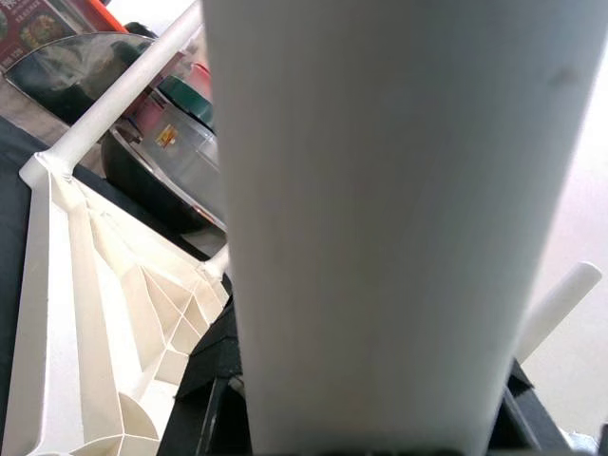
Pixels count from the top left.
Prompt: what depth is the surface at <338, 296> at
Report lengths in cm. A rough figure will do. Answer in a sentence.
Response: The surface at <338, 296> sits 5 cm from the camera.

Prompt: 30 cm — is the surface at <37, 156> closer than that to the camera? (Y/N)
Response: N.

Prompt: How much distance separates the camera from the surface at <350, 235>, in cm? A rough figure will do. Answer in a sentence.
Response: The surface at <350, 235> appears at a camera distance of 5 cm.

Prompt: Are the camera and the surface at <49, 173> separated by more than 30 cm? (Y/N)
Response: Y.

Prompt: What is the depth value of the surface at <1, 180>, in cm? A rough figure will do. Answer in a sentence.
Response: Along the camera's viewing axis, the surface at <1, 180> is 45 cm out.

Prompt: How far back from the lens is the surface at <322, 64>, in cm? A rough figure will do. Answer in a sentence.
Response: Seen from the camera, the surface at <322, 64> lies at a depth of 4 cm.

